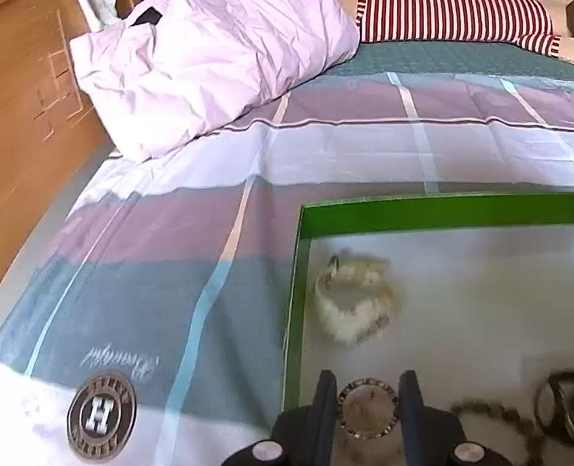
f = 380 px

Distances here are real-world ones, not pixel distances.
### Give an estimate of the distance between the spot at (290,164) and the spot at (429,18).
about 66.4 centimeters

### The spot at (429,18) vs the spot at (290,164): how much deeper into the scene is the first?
about 32.9 centimeters

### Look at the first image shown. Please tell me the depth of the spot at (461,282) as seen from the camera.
about 28.1 centimeters

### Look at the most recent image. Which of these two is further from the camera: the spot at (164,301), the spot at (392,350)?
the spot at (164,301)

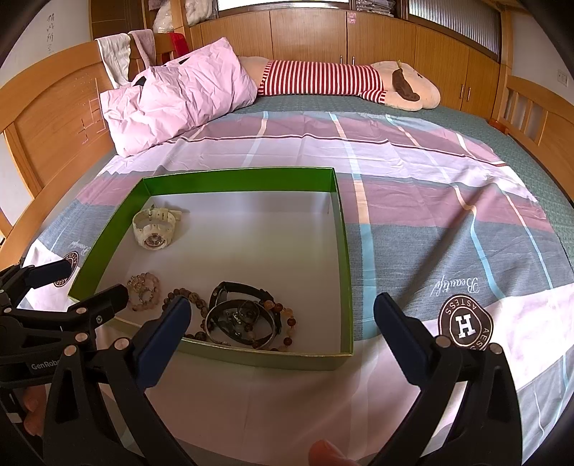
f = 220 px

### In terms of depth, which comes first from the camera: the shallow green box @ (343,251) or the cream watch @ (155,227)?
the shallow green box

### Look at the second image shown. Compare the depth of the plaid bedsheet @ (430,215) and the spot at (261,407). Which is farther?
the plaid bedsheet @ (430,215)

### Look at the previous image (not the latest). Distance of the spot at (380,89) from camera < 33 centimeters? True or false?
false

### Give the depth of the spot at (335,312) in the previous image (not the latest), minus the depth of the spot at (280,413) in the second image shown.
9.7 centimeters

